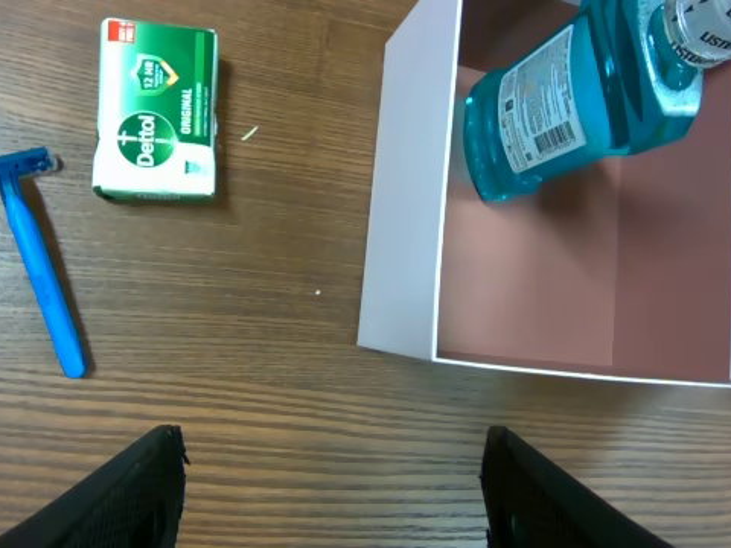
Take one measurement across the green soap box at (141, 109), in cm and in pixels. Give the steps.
Physical size ≈ 5.6 cm
Edges: (98, 108), (217, 111)
Size in pixels = sqrt((217 - 98)^2 + (111 - 108)^2) = 119 px
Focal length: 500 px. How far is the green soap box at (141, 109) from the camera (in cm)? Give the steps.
Depth = focal length * physical size / size in pixels = 500 * 5.6 / 119 = 23.5 cm
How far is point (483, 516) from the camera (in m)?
0.30
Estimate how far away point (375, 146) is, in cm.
30.4
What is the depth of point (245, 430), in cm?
26.8
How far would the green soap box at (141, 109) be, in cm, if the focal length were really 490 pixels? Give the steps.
Depth = focal length * physical size / size in pixels = 490 * 5.6 / 119 = 23.1 cm
